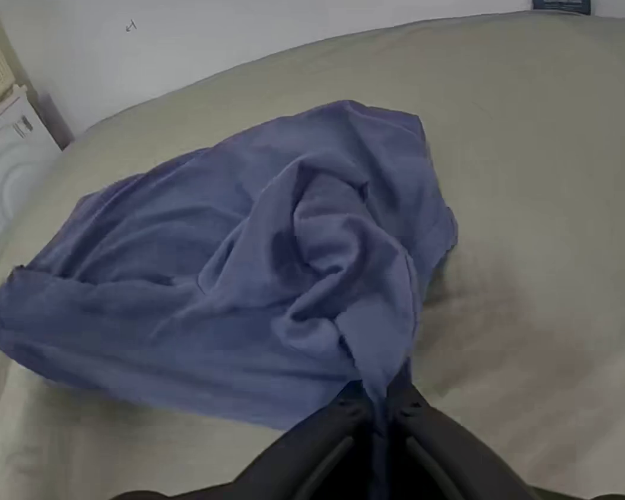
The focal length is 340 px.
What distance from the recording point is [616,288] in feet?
0.535

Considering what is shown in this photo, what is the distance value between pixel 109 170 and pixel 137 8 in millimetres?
619

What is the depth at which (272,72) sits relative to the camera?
0.707m

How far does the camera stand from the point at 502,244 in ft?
0.732

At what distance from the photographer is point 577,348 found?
157mm

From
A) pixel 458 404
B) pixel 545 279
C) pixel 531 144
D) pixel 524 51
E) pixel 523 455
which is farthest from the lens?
pixel 524 51

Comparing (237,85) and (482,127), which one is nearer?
(482,127)

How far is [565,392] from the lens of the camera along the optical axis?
0.480 ft

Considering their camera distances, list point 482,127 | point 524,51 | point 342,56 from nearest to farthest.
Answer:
point 482,127 → point 524,51 → point 342,56

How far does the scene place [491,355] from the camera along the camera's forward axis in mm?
181

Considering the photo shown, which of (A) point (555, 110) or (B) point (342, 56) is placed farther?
(B) point (342, 56)

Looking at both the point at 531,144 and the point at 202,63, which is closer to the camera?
the point at 531,144

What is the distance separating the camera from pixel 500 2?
0.626m

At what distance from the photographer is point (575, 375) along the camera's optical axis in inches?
5.85

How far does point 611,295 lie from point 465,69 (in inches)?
16.03

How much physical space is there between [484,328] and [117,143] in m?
0.951

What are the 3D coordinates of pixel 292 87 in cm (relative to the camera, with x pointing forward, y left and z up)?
(57.9, 4.6, 29.6)

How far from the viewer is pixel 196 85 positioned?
35.50 inches

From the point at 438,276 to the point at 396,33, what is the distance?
0.676m

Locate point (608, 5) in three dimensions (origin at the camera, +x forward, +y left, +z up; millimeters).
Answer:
(498, -766, 688)

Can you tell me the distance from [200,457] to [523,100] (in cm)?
48.5

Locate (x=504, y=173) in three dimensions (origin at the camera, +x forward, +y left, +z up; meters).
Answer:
(0.265, -0.172, 0.070)

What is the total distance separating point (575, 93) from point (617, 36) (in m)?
0.358
